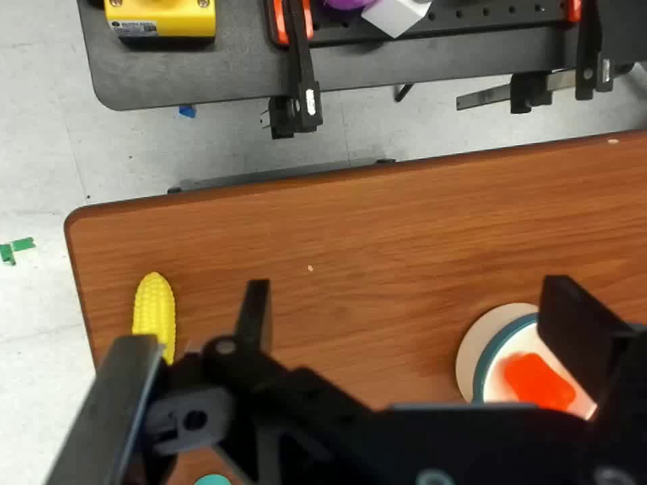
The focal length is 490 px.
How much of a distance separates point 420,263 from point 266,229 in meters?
0.15

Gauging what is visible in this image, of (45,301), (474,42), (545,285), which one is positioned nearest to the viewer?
(545,285)

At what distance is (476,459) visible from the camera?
8.3 cm

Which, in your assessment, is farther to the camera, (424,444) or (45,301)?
(45,301)

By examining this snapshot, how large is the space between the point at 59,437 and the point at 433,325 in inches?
38.39

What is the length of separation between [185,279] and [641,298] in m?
0.47

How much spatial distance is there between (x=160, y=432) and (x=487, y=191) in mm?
415

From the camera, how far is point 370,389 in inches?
18.80

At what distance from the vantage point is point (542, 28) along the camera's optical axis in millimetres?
471

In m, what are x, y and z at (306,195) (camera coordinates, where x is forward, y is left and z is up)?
(0.425, 0.014, 0.041)

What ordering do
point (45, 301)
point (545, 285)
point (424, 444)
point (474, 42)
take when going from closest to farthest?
point (424, 444)
point (545, 285)
point (474, 42)
point (45, 301)

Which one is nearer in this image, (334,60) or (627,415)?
(627,415)

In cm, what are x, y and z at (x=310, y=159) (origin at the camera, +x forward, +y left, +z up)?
(111.6, 3.0, 18.8)

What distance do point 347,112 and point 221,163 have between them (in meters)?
0.31

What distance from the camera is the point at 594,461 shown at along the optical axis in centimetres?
7.3

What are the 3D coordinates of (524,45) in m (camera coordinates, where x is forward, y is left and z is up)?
(0.469, -0.190, 0.186)

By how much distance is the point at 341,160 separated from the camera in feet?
3.72

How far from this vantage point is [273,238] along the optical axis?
1.395 ft

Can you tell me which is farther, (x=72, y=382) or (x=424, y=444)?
(x=72, y=382)

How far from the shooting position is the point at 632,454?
74 millimetres

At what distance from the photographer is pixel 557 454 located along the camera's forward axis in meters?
0.08

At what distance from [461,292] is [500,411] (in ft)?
1.31

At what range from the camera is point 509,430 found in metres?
0.09
